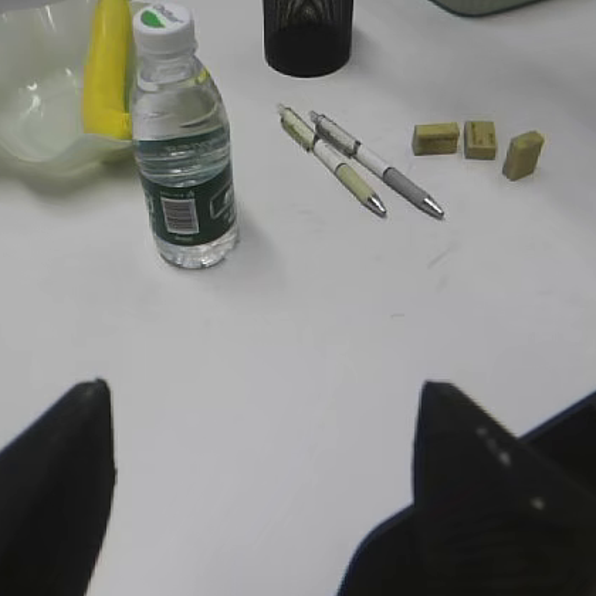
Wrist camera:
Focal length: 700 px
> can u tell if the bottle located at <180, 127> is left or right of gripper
left
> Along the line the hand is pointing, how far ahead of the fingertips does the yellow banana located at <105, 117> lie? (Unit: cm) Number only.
42.1
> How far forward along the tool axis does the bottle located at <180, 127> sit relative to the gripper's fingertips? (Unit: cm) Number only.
28.6
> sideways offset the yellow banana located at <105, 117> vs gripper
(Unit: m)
0.110 to the left
